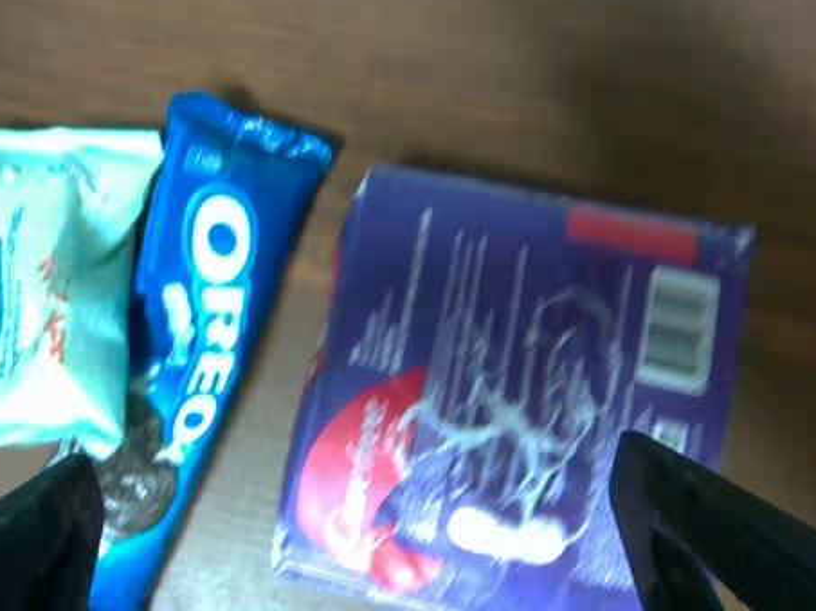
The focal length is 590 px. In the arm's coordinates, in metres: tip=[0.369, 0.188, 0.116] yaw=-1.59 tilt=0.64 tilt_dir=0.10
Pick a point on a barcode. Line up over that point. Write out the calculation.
Barcode: at (680, 323)
Spot straight below the gripper: (360, 463)
Gap right in the image ≈ 0.089 m
Gap up in the image ≈ 0.039 m
Image right, in the arm's axes = (cos(yaw), sin(yaw)) = (cos(-1.59), sin(-1.59)) = (-0.019, -1.000)
Image up, in the arm's axes = (-sin(yaw), cos(yaw)) = (1.000, -0.019)
Move = gap right × image right + gap up × image up = 0.089 × (-0.019, -1.000) + 0.039 × (1.000, -0.019) = (0.037, -0.090) m
New position = tip + move = (0.369, 0.188) + (0.037, -0.090) = (0.406, 0.098) m
Length of the move = √(0.037² + (-0.090)²) = 0.097 m
Lined up already (within 0.02 m)? 0.097 ≥ 0.02, so no
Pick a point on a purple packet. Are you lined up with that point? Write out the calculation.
Purple packet: at (526, 377)
Spot straight below the gripper: (360, 463)
Gap right in the image ≈ 0.046 m
Gap up in the image ≈ 0.024 m
Image right, in the arm's axes = (cos(yaw), sin(yaw)) = (cos(-1.59), sin(-1.59)) = (-0.019, -1.000)
Image up, in the arm's axes = (-sin(yaw), cos(yaw)) = (1.000, -0.019)
Move = gap right × image right + gap up × image up = 0.046 × (-0.019, -1.000) + 0.024 × (1.000, -0.019) = (0.023, -0.046) m
New position = tip + move = (0.369, 0.188) + (0.023, -0.046) = (0.392, 0.142) m
Length of the move = √(0.023² + (-0.046)²) = 0.051 m
Lined up (within 0.02 m)? 0.051 ≥ 0.02, so no
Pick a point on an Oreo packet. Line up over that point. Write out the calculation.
Oreo packet: at (199, 352)
Spot straight below the gripper: (360, 463)
Gap right in the image ≈ -0.058 m
Gap up in the image ≈ 0.033 m
Image right, in the arm's axes = (cos(yaw), sin(yaw)) = (cos(-1.59), sin(-1.59)) = (-0.019, -1.000)
Image up, in the arm's axes = (-sin(yaw), cos(yaw)) = (1.000, -0.019)
Move = gap right × image right + gap up × image up = -0.058 × (-0.019, -1.000) + 0.033 × (1.000, -0.019) = (0.034, 0.057) m
New position = tip + move = (0.369, 0.188) + (0.034, 0.057) = (0.403, 0.245) m
Length of the move = √(0.034² + 0.057²) = 0.066 m
Lined up already (within 0.02 m)? 0.066 ≥ 0.02, so no
